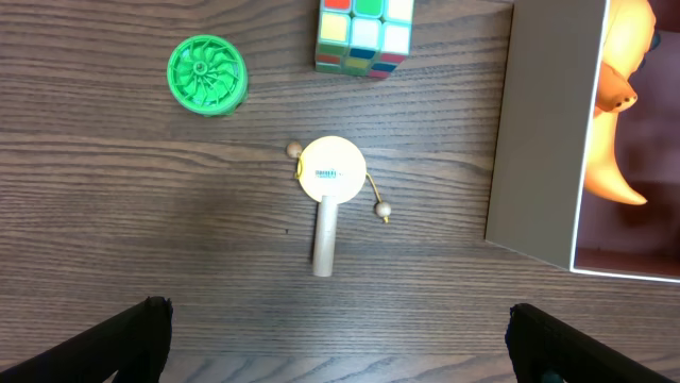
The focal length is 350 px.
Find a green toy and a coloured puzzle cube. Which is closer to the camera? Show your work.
Green toy: at (206, 64), depth: about 22.5 cm
Coloured puzzle cube: at (364, 26), depth: about 20.4 cm
Depths: 20.4 < 22.5
Answer: coloured puzzle cube
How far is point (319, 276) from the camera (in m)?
0.249
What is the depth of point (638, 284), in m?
0.296
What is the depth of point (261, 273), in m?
0.262
